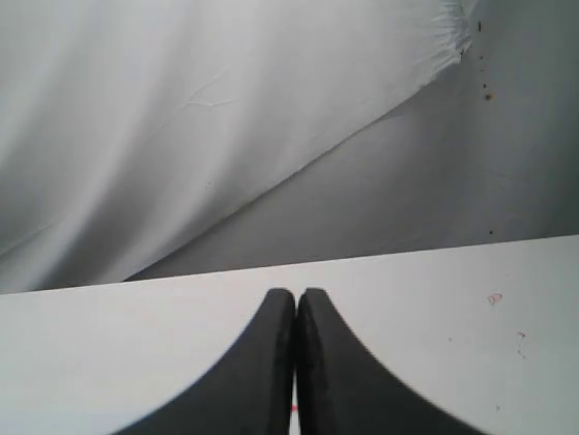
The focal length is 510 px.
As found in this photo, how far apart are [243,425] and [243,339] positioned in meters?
0.028

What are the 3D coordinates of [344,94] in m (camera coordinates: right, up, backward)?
(0.093, 0.208, -0.860)

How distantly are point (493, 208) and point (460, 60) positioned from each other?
0.265 metres

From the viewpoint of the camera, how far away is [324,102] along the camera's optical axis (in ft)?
2.866

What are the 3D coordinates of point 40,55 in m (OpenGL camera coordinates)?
(-0.449, 0.293, -0.926)

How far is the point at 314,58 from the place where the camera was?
2.771 feet

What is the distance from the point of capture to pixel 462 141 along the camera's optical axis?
861 millimetres

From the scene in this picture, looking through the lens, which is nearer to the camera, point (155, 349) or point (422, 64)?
point (155, 349)

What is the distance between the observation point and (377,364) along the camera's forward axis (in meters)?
0.082

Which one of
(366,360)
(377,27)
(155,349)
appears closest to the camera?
(366,360)

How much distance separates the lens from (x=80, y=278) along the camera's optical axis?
1127 millimetres

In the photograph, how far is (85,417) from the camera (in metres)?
0.494

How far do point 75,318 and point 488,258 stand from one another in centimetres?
54.5

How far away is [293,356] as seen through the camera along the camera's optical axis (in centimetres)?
10.0

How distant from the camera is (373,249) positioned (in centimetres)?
98.2

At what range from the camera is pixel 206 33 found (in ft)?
2.840

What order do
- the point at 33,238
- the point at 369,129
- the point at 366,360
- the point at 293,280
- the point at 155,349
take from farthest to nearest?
the point at 33,238 → the point at 369,129 → the point at 293,280 → the point at 155,349 → the point at 366,360

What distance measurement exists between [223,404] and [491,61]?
2.796 feet

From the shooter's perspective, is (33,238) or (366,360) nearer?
(366,360)

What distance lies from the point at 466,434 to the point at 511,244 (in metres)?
0.624

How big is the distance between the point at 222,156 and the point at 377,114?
0.972 ft

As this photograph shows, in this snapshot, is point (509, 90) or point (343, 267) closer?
point (343, 267)

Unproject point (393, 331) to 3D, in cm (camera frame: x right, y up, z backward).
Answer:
(10.4, -11.5, -51.9)
